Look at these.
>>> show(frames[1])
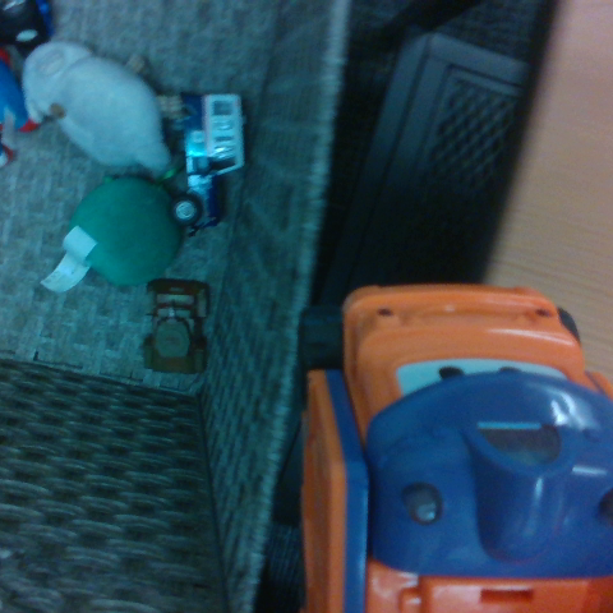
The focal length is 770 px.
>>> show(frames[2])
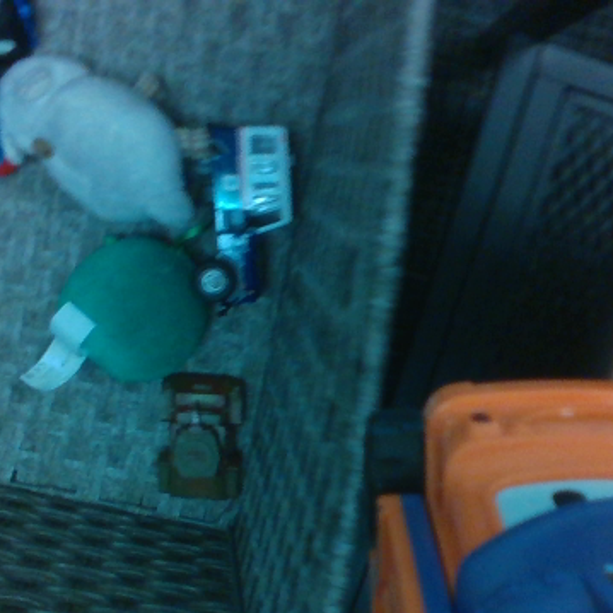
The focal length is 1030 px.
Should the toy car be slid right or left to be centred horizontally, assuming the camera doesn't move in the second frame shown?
right

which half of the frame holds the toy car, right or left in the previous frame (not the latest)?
left

